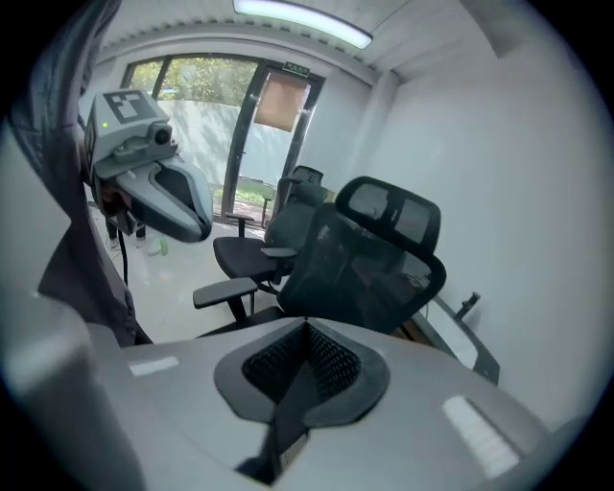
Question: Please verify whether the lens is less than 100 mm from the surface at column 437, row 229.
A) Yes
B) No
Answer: B

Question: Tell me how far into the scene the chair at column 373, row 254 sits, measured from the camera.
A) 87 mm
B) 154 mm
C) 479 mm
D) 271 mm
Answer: C

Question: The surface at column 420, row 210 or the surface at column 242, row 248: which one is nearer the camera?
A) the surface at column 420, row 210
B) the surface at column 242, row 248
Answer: A

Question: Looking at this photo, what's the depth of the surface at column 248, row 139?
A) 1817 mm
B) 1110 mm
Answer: A

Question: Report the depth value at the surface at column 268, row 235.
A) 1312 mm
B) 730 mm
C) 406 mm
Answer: A

